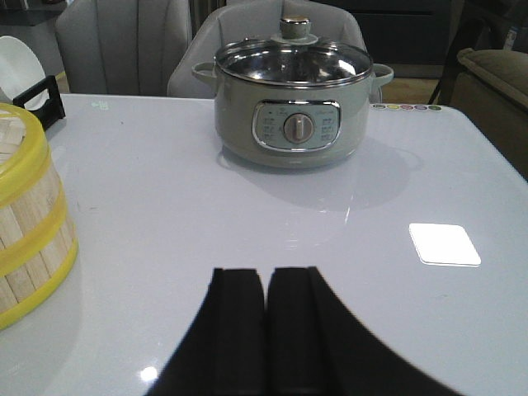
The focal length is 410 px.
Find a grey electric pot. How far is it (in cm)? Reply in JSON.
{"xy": [292, 92], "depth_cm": 53.0}
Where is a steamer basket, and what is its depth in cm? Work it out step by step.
Position in the image: (37, 231)
Endpoints: (38, 121), (38, 304)
Size in the image = 304 - 121 = 183 px
Real size ≈ 17.9 cm
Distance = focal length × real size / size in the image = 410 × 17.9 / 183 = 40.1 cm
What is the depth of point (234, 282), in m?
0.109
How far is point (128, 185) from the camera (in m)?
0.580
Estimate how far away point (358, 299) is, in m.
0.408
